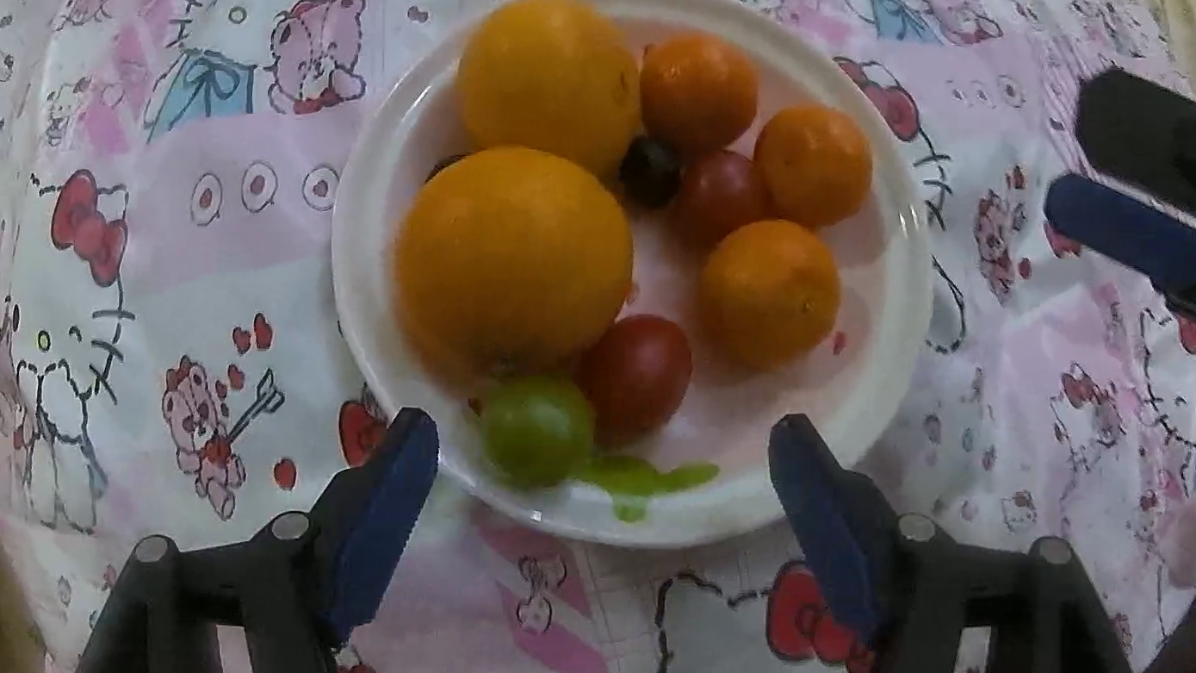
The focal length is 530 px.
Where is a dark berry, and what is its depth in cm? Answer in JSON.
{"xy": [650, 171], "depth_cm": 17.1}
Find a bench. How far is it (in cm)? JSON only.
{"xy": [168, 245], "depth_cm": 13.9}
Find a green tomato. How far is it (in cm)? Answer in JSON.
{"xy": [538, 430], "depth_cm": 12.2}
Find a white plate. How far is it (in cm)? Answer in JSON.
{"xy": [900, 279], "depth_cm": 16.3}
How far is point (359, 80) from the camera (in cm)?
17.2
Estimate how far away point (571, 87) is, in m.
0.140
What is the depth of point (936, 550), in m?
0.061
